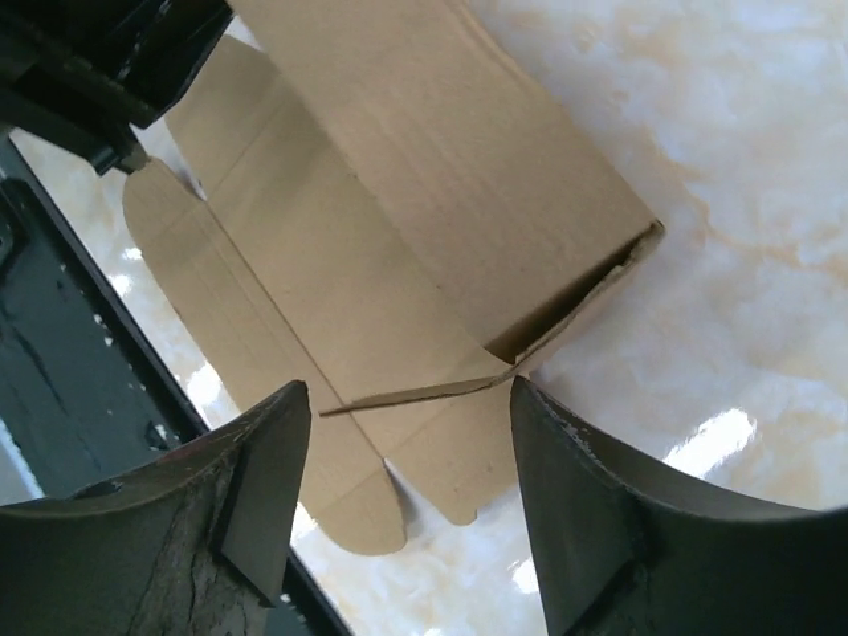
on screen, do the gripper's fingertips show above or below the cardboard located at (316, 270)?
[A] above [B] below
B
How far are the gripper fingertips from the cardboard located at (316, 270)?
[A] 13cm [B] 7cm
A
